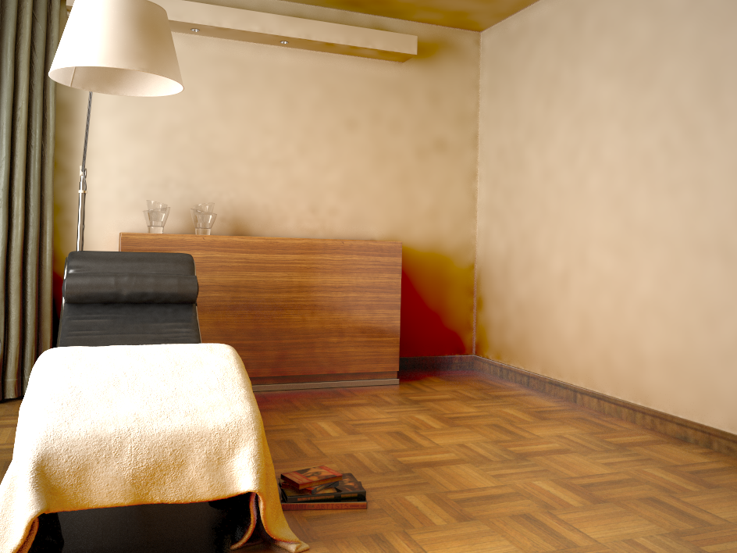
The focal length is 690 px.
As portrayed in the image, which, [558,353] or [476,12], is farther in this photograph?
[476,12]

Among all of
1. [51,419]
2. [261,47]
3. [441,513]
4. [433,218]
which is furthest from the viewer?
[433,218]

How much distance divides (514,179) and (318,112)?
139 centimetres

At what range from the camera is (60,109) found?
13.1ft

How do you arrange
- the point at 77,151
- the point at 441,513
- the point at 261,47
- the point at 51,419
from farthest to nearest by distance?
the point at 261,47 > the point at 77,151 > the point at 441,513 > the point at 51,419

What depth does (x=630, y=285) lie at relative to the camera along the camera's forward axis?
11.8ft

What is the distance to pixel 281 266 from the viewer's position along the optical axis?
4084mm

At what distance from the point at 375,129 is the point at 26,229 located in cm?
227

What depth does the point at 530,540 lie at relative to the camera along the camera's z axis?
2112 millimetres

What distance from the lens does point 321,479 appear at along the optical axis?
7.75 feet

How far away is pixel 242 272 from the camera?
4000mm

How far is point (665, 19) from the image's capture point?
3322mm

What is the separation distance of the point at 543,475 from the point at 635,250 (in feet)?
4.63

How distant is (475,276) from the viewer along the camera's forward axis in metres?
5.06

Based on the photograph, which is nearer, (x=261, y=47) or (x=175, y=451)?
(x=175, y=451)

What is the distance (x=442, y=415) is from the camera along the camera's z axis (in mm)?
3633

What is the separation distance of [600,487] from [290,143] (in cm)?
288

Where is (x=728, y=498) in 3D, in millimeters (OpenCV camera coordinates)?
(1273, 782, 2514)

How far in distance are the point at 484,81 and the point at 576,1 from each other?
3.54 ft

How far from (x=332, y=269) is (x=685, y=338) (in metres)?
1.97

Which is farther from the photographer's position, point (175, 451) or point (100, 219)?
point (100, 219)

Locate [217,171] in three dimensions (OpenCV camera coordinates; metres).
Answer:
(-0.96, -0.67, 4.35)

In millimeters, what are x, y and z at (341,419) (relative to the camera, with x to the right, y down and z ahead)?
(-133, 701, 3494)
